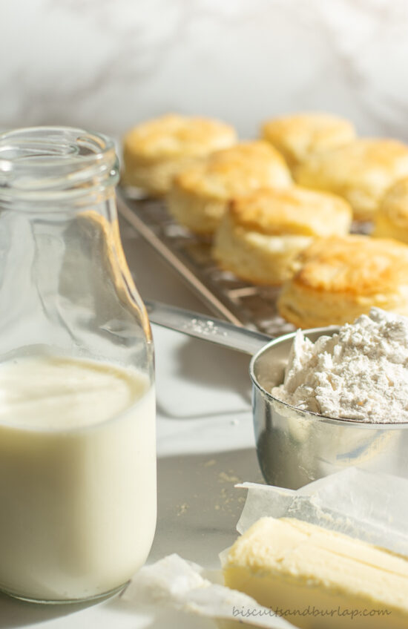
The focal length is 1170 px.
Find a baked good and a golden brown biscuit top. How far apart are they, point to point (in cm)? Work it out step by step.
Baked good: pixel (275, 231), depth ≈ 56.1 cm
Golden brown biscuit top: pixel (291, 211), depth ≈ 56.3 cm
Offset across the image ≈ 1.2 cm
Depth offset = 56.3 - 56.1 = 0.2 cm
Straight-line distance = √(offset across the image² + depth offset²) = √(1.2² + 0.2²) = 1.2 cm
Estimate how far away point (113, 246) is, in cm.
37.2
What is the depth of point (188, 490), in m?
0.429
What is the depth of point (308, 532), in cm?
37.8
